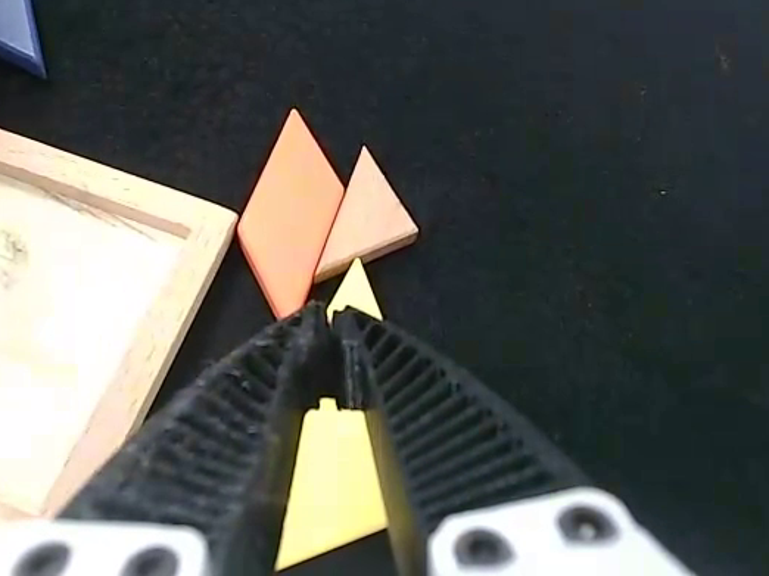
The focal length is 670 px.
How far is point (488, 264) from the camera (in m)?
0.199
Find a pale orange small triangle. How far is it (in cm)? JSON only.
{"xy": [373, 226], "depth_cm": 19.0}
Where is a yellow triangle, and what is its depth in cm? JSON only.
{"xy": [333, 508], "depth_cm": 15.6}
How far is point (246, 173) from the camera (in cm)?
19.9
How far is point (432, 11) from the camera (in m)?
0.247
